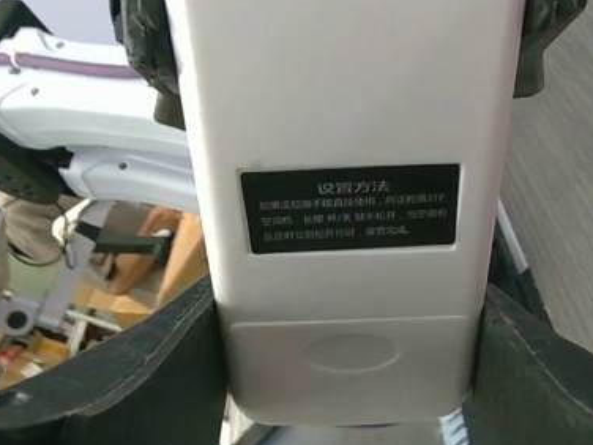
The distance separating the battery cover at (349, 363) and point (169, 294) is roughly 35 inches.
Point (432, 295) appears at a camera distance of 4 inches.
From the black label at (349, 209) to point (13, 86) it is 15 inches.
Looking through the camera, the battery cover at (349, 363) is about 5 inches away.
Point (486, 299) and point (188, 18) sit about 3 inches from each other.
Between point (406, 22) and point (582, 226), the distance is 15 inches.
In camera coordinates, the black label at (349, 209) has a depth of 4 inches.
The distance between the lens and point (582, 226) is 16 inches.
